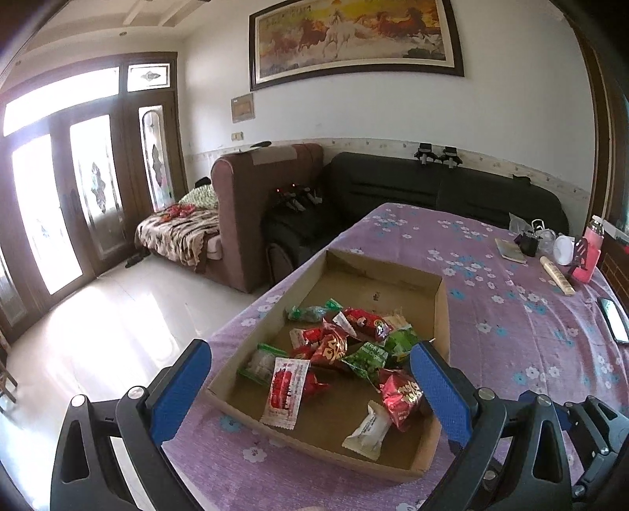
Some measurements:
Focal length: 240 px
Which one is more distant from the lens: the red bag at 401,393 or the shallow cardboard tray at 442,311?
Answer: The shallow cardboard tray sits farther back.
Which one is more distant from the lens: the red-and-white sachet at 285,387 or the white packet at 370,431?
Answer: The red-and-white sachet sits farther back.
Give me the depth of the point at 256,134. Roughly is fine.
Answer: 210 centimeters or so.
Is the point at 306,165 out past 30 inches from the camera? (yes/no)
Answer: Yes
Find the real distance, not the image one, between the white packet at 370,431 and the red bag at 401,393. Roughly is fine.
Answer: Close to 4 centimeters.
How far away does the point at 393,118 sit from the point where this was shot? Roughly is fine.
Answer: Close to 147 centimeters.
